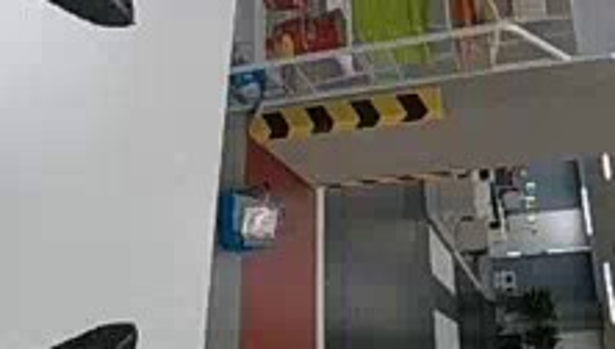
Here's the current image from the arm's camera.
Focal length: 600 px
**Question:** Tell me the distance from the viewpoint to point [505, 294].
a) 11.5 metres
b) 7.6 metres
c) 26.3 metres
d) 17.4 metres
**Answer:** a

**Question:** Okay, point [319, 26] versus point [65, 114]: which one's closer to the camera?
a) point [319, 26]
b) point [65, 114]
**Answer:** b

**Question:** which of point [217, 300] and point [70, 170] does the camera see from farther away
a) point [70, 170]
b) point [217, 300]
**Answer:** b

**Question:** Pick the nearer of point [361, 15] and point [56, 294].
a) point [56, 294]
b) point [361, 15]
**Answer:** a

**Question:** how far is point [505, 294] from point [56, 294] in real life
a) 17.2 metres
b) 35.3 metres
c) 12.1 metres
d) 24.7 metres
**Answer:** c

